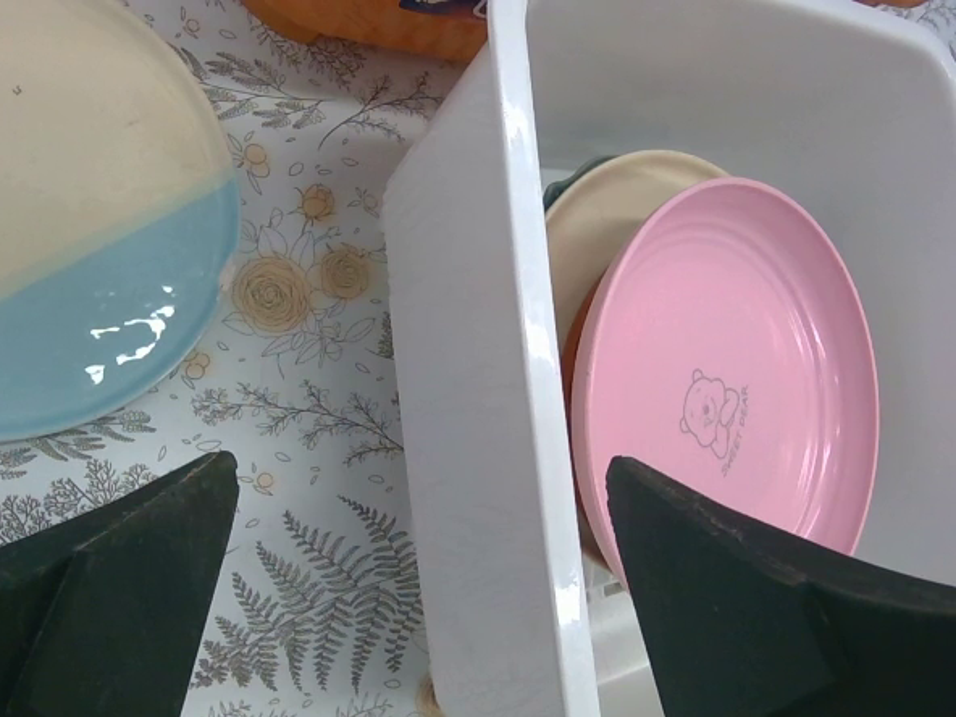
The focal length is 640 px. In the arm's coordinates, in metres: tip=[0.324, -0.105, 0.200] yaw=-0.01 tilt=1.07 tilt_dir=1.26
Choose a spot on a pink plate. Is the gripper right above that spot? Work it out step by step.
Pink plate: at (724, 367)
Spot straight below the gripper: (250, 467)
Gap right in the picture: about 0.180 m
Gap up in the picture: about 0.045 m
Picture right, in the arm's axes = (cos(yaw), sin(yaw)) = (cos(-0.01), sin(-0.01)) = (1.000, -0.010)
Picture up, in the arm's axes = (-sin(yaw), cos(yaw)) = (0.010, 1.000)
Move = gap right * picture right + gap up * picture up = 0.180 * (1.000, -0.010) + 0.045 * (0.010, 1.000) = (0.180, 0.043) m
Goal = tip + move = (0.324, -0.105) + (0.180, 0.043) = (0.504, -0.062) m
Length of the move = sqrt(0.180^2 + 0.043^2) = 0.185 m
Lined up (within 0.02 m)? 0.185 >= 0.02, so no
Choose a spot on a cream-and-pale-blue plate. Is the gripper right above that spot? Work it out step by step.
Cream-and-pale-blue plate: at (81, 194)
Spot straight below the gripper: (250, 467)
Gap right in the picture: about -0.080 m
Gap up in the picture: about 0.121 m
Picture right, in the arm's axes = (cos(yaw), sin(yaw)) = (cos(-0.01), sin(-0.01)) = (1.000, -0.010)
Picture up, in the arm's axes = (-sin(yaw), cos(yaw)) = (0.010, 1.000)
Move = gap right * picture right + gap up * picture up = -0.080 * (1.000, -0.010) + 0.121 * (0.010, 1.000) = (-0.079, 0.122) m
Goal = tip + move = (0.324, -0.105) + (-0.079, 0.122) = (0.245, 0.017) m
Length of the move = sqrt((-0.079)^2 + 0.122^2) = 0.145 m
Lined up (within 0.02 m)? 0.145 >= 0.02, so no
